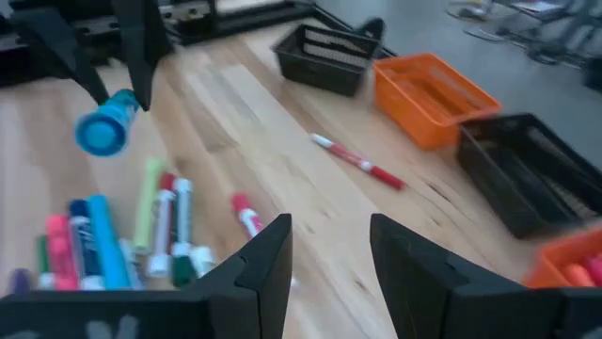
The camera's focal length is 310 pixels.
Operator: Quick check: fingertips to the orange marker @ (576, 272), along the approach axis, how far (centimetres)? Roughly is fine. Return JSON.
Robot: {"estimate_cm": 14}
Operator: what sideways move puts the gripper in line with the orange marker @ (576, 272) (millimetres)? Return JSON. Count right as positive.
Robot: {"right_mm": 248}
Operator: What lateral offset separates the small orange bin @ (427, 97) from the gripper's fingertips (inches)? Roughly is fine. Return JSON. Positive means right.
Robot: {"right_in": 7}
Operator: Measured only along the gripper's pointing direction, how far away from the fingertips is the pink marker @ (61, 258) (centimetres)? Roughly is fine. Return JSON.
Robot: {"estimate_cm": 13}
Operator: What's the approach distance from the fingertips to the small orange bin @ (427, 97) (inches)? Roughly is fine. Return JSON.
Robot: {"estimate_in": 16}
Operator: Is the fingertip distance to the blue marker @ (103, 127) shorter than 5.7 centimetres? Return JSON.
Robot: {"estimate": false}
